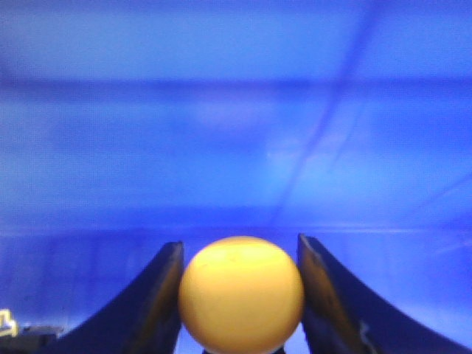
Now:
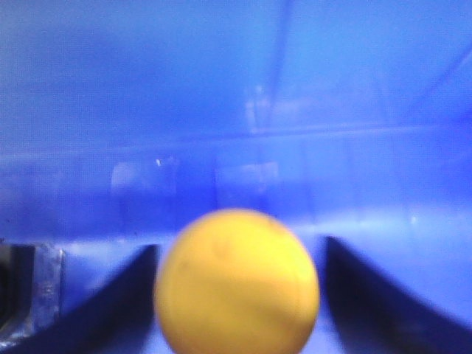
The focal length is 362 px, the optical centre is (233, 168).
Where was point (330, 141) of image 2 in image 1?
[329, 236]
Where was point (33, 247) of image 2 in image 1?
[57, 337]
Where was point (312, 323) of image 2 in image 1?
moved
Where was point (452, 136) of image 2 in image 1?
[438, 238]
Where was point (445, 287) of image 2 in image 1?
out of view
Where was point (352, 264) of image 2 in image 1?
on the gripper
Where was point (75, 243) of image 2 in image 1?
hidden
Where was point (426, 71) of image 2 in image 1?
[416, 197]
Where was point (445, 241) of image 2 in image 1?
hidden
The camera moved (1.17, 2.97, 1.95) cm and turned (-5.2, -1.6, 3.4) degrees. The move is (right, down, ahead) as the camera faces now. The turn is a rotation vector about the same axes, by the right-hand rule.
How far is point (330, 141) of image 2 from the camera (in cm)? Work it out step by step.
Match in image 1: (329, 236)
Lens distortion: small
Without the rotation = (329, 236) rotated by (5.2, 1.6, -3.4) degrees = (342, 197)
Shift in y = 197 − 141 = 56 px
Pixels from centre = 197 − 168 = 29 px
Depth = (focal length × move down − pixels from centre × move ahead) ÷ shift = (362 × 2.97 − 29 × 1.95) ÷ 56 = (1075.14 − 56.55) ÷ 56 = 1018.59 ÷ 56 = 18.2 cm
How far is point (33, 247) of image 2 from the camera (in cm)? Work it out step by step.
Match in image 1: (57, 337)
Lens distortion: small
Without the rotation = (57, 337) rotated by (5.2, 1.6, -3.4) degrees = (84, 306)
Shift in y = 306 − 247 = 59 px
Pixels from centre = 306 − 168 = 138 px
Depth = (focal length × move down − pixels from centre × move ahead) ÷ shift = (362 × 2.97 − 138 × 1.95) ÷ 59 = (1075.14 − 269.1) ÷ 59 = 806.04 ÷ 59 = 13.7 cm
